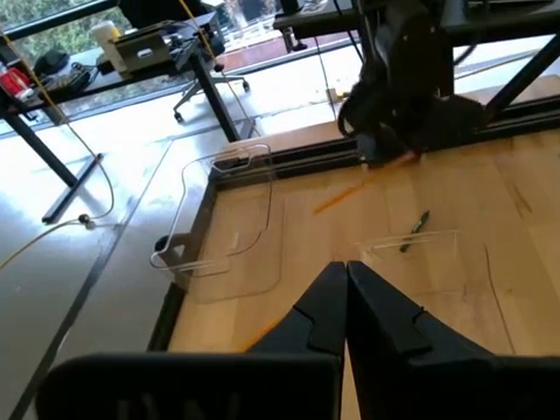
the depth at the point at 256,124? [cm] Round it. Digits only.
288
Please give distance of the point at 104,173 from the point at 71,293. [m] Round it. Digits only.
1.30
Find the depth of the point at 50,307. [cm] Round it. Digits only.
227
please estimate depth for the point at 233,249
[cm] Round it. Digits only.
67
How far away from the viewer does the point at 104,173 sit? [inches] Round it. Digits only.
130
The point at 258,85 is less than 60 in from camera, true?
Nope
